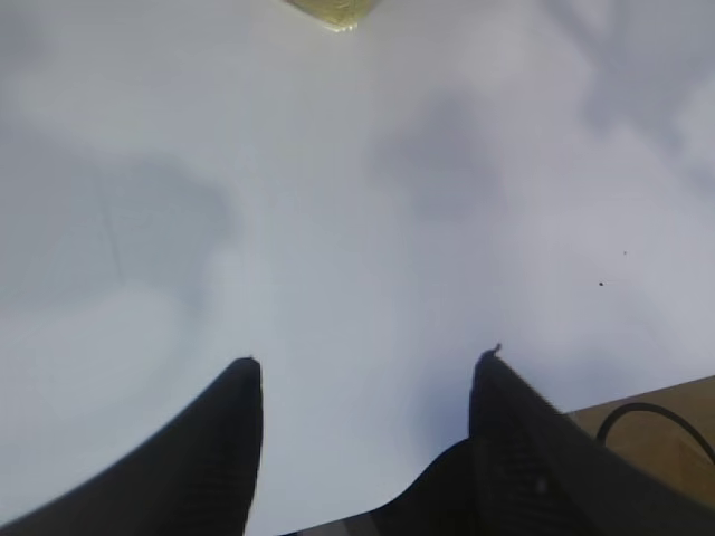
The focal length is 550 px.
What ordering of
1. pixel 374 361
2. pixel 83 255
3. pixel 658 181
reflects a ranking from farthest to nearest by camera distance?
pixel 658 181, pixel 374 361, pixel 83 255

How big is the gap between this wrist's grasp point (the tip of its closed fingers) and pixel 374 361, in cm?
17.3

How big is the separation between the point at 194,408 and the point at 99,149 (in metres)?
0.209

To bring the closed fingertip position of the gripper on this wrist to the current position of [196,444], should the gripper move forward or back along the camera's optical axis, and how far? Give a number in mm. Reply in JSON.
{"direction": "back", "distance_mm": 37}

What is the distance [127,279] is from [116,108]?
0.083m

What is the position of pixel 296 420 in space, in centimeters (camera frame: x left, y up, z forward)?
(3.1, -8.8, 28.2)

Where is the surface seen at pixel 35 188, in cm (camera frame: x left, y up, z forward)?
(15.1, 2.9, 25.9)

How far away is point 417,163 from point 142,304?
0.158m

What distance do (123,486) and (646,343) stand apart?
32.1 cm

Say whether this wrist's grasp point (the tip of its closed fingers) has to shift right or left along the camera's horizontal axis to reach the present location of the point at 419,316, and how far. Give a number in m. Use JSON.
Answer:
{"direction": "right", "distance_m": 0.031}

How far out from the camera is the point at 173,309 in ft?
0.889

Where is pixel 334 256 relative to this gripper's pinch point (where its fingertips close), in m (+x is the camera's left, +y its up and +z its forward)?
(0.014, 0.028, 0.167)

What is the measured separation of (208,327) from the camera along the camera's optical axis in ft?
0.899

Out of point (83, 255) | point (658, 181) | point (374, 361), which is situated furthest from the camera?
point (658, 181)

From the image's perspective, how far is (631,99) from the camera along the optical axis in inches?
12.74

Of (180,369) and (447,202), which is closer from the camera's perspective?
(180,369)

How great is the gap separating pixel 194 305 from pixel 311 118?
112mm

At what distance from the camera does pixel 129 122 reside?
268mm

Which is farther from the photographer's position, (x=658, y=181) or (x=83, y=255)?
(x=658, y=181)

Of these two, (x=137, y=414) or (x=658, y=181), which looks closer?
(x=137, y=414)

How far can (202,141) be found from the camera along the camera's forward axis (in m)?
0.275

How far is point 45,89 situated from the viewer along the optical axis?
26.1 centimetres

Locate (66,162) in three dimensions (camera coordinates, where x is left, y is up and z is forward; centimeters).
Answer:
(13.8, 4.1, 26.2)

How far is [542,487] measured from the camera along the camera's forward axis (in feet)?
0.263

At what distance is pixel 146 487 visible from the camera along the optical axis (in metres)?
0.072

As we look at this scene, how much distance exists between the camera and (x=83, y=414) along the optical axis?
0.859 feet

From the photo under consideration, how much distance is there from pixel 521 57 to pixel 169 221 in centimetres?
21.0
